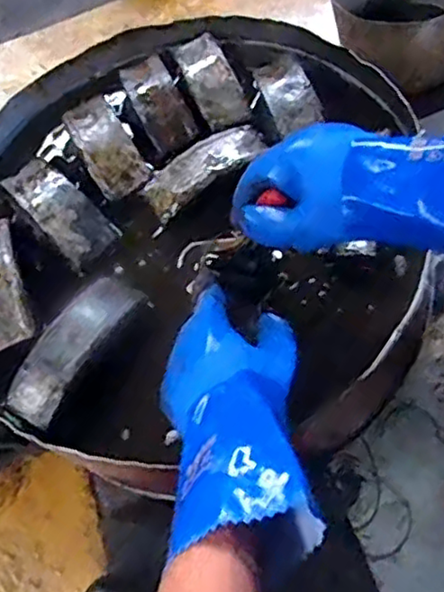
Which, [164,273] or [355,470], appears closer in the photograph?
[164,273]

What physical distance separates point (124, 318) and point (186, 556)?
0.324 m

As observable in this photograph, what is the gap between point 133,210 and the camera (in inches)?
30.15

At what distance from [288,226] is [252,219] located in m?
0.034

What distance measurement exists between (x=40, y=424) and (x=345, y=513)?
469mm

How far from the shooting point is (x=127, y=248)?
2.468 ft

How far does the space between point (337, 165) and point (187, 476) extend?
0.235 meters

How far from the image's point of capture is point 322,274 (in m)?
0.687

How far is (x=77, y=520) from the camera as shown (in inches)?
41.25

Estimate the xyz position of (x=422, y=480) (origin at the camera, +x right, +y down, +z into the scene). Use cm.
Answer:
(28.4, 25.2, 90.9)

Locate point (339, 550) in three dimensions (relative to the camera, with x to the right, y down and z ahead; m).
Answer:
(0.163, 0.332, 0.900)

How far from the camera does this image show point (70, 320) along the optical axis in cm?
68.5

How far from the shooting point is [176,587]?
1.285 feet

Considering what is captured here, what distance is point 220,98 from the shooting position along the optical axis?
772mm

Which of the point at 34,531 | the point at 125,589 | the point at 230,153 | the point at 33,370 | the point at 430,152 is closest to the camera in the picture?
the point at 430,152

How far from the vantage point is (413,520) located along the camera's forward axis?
0.897 m

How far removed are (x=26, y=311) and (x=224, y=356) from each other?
29.5 centimetres

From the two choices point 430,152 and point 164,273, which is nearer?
point 430,152

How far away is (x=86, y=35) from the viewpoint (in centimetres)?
148.4

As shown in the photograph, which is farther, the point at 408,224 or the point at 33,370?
the point at 33,370

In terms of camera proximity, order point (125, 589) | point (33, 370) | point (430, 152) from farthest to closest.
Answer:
point (125, 589)
point (33, 370)
point (430, 152)

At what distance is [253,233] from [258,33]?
17.54 inches

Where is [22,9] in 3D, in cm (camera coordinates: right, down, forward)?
(-52.7, -76.5, 162.9)
